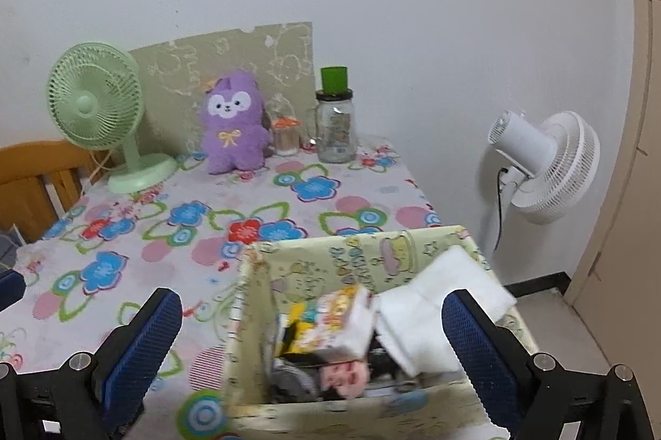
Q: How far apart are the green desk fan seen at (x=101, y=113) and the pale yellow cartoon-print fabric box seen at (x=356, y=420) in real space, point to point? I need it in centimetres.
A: About 59.2 cm.
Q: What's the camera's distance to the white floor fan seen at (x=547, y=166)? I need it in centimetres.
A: About 59.0 cm.
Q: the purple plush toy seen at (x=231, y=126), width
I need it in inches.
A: About 5.1 in.
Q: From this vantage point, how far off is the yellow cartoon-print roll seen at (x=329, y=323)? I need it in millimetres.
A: About 207 mm.
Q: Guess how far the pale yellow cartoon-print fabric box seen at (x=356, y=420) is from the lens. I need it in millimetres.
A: About 143 mm.
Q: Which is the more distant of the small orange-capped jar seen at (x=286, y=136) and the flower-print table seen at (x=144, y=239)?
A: The small orange-capped jar.
